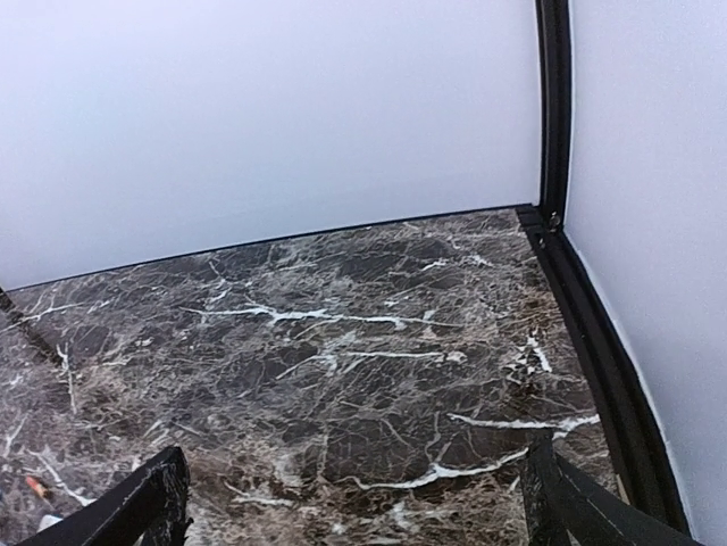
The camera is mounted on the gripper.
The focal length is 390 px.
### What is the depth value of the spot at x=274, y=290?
It's 436 mm away.

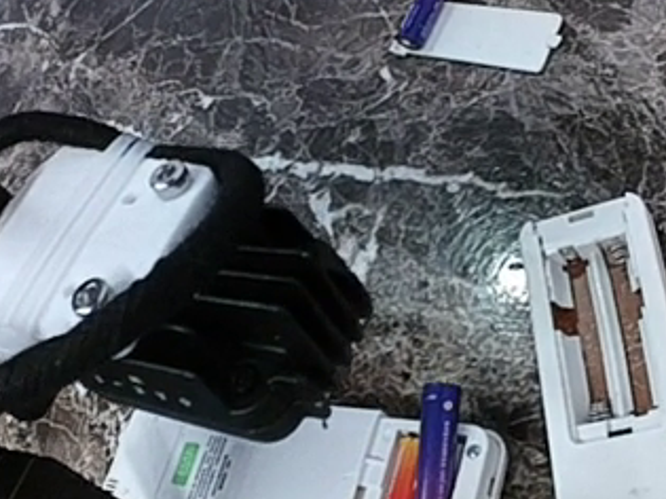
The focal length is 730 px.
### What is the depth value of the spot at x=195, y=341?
It's 100 mm away.

